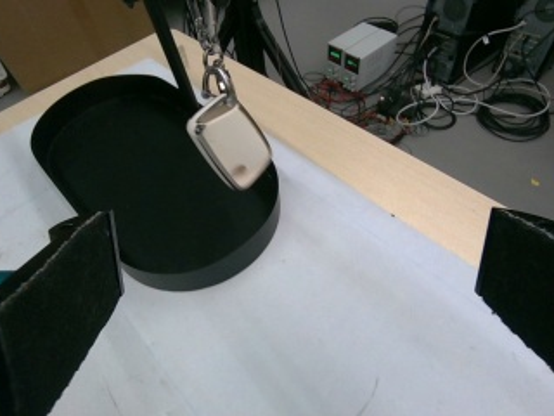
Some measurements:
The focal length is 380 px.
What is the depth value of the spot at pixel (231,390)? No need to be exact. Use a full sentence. The depth at the spot at pixel (231,390) is 9 inches.
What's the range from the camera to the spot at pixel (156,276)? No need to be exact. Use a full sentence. The depth of the spot at pixel (156,276) is 10 inches.
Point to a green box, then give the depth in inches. This photo doesn't show any green box.
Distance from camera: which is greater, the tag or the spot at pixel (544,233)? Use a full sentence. From the camera's viewpoint, the farther of the tag and the spot at pixel (544,233) is the tag.
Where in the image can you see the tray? (151,252)
